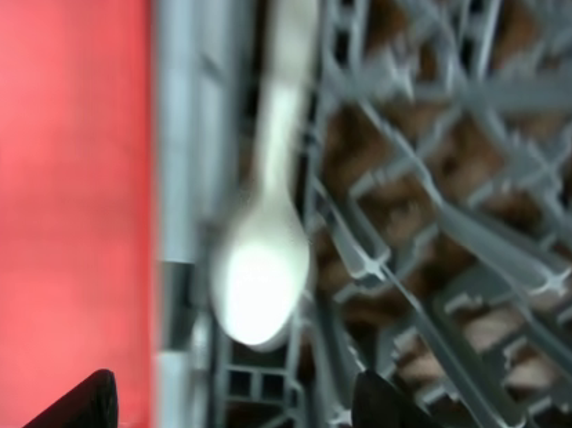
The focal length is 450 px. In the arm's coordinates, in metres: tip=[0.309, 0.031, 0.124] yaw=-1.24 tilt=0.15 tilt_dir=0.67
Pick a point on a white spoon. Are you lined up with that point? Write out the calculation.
White spoon: at (267, 243)
Spot straight below the gripper: (245, 268)
Gap right in the image ≈ 0.007 m
Gap up in the image ≈ 0.008 m
Image right, in the arm's axes = (cos(yaw), sin(yaw)) = (cos(-1.24), sin(-1.24)) = (0.325, -0.946)
Image up, in the arm's axes = (-sin(yaw), cos(yaw)) = (0.946, 0.325)
Move = gap right × image right + gap up × image up = 0.007 × (0.325, -0.946) + 0.008 × (0.946, 0.325) = (0.010, -0.004) m
New position = tip + move = (0.309, 0.031) + (0.010, -0.004) = (0.319, 0.027) m
Length of the move = √(0.010² + (-0.004)²) = 0.011 m
Lined up (within 0.02 m)? 0.011 < 0.02, so yes
